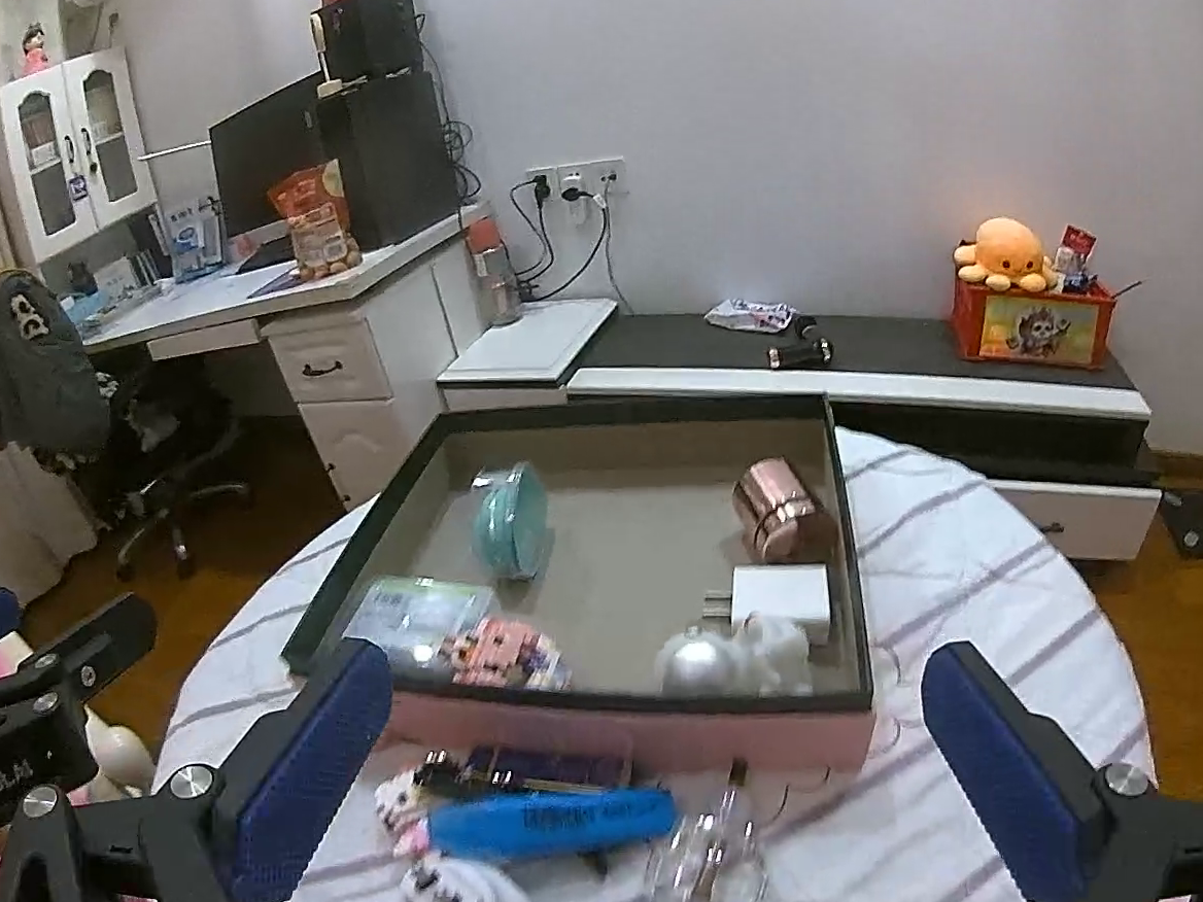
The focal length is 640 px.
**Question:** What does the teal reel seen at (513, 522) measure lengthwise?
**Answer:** Judging from the image, the teal reel seen at (513, 522) is about 6.8 cm long.

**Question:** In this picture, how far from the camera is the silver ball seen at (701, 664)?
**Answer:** Looking through the camera, the silver ball seen at (701, 664) is about 25.9 cm away.

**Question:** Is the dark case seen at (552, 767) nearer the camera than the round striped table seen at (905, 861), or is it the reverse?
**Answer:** Of the dark case seen at (552, 767) and the round striped table seen at (905, 861), the camera is closer to the round striped table.

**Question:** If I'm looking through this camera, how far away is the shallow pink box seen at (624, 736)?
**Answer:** The distance from the camera to the shallow pink box seen at (624, 736) is 24.9 cm.

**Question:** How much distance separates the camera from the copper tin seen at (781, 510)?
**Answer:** Looking through the camera, the copper tin seen at (781, 510) is about 33.1 cm away.

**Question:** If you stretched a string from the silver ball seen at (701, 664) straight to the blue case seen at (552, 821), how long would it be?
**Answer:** The straight-line distance between the silver ball seen at (701, 664) and the blue case seen at (552, 821) is 9.1 cm.

